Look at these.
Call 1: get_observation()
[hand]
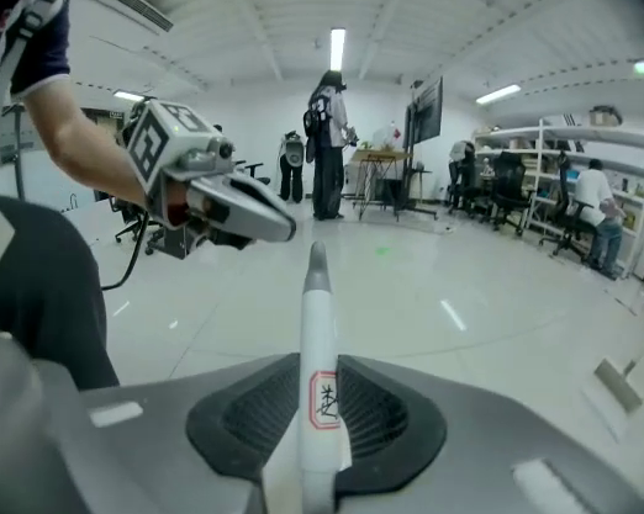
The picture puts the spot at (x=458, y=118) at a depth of 10.3 feet.
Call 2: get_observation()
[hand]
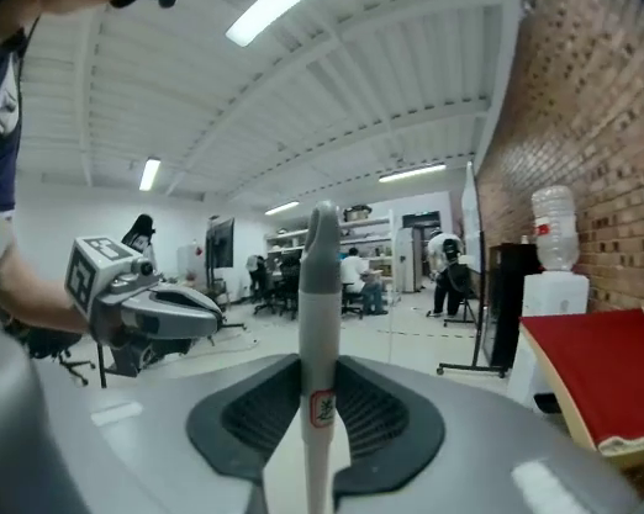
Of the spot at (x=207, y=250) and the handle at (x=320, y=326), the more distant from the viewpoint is the spot at (x=207, y=250).
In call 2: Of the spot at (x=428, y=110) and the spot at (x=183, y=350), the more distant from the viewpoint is the spot at (x=428, y=110).
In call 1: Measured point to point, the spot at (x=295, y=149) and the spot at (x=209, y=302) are 8.7 feet apart.
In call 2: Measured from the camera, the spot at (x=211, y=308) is 0.6 feet away.
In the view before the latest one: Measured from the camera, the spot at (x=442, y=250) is 4.1 feet away.
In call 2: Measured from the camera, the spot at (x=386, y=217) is 12.3 feet away.
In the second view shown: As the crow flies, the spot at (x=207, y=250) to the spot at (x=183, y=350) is 10.2 feet.
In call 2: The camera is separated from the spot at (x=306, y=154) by 10.0 feet.
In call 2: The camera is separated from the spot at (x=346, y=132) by 8.4 feet.
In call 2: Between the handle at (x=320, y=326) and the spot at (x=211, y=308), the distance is 0.5 feet.
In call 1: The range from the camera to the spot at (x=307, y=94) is 10.5 feet.
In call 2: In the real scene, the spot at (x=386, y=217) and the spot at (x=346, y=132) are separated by 6.2 feet, point to point.
